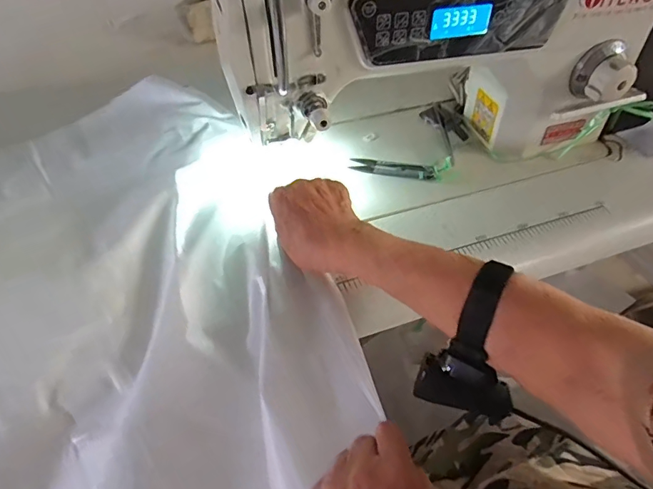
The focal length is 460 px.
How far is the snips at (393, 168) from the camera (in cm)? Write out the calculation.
Edge pixels: (349, 166), (436, 175)
True size ≈ 10.0 cm
Size in pixels = sqrt((436 - 349)^2 + (175 - 166)^2) = 87 px
Distance from the camera = focal length * true size / size in pixels = 460 * 10.0 / 87 = 52.9 cm
